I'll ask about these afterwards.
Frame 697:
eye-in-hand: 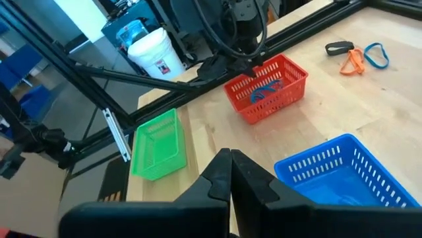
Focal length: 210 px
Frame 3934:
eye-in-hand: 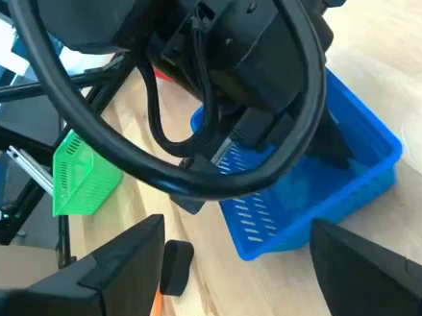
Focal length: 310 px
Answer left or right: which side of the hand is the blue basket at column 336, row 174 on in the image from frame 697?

right

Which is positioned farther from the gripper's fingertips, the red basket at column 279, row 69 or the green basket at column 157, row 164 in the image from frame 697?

red basket

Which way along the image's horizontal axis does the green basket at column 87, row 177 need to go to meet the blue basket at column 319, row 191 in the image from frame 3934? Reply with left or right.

right

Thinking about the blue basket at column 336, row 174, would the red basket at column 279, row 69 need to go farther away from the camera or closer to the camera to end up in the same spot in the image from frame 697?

closer

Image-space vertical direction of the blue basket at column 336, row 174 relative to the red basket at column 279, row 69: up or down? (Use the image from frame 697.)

down

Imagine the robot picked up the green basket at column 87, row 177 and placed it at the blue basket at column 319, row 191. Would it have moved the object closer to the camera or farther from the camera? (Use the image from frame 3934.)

closer

